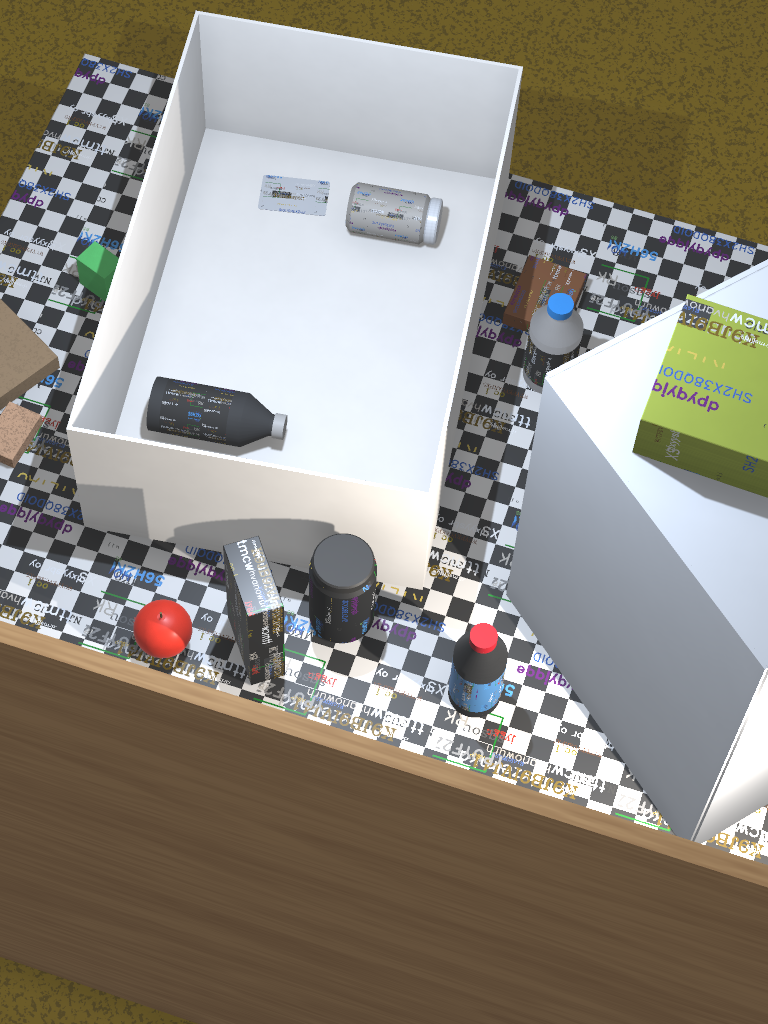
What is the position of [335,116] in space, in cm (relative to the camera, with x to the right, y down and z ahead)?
(-6.1, -49.7, 276.6)

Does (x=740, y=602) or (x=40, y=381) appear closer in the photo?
(x=740, y=602)

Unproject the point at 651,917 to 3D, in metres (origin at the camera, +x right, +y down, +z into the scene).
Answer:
(0.251, 0.380, 2.062)

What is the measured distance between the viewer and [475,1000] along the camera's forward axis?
2.457m

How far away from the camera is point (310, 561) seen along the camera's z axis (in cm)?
241.0

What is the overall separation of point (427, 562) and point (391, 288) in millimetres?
394

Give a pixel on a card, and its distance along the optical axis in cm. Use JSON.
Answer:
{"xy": [294, 195], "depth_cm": 279.0}

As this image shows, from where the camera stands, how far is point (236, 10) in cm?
378.6

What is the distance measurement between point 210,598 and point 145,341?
1.175 ft

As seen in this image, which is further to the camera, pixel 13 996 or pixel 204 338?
pixel 13 996

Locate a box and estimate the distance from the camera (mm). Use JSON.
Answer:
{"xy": [255, 609], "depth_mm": 2317}

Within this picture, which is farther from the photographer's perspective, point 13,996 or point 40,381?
point 13,996

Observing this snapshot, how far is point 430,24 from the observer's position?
12.417ft

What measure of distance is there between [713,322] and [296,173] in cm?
87.6

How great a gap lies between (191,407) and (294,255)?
29.3cm

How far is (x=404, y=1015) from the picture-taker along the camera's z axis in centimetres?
259.6

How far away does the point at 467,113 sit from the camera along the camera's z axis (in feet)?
8.896

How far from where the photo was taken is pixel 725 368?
2059 mm

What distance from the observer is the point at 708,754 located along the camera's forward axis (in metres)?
2.199
